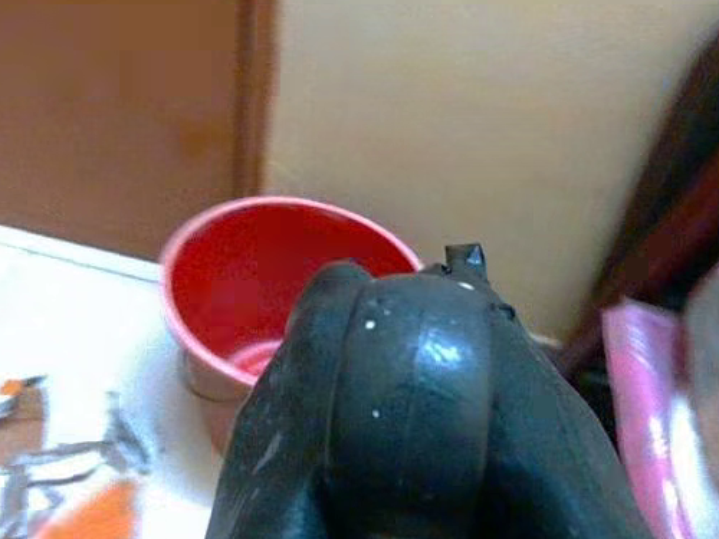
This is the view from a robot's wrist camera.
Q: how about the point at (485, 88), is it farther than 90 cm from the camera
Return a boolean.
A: false
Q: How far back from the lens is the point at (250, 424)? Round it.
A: approx. 7 cm
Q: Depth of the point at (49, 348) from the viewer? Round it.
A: approx. 83 cm
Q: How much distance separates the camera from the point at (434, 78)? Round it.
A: approx. 64 cm
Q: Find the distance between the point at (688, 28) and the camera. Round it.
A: approx. 55 cm
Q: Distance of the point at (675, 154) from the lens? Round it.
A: approx. 59 cm
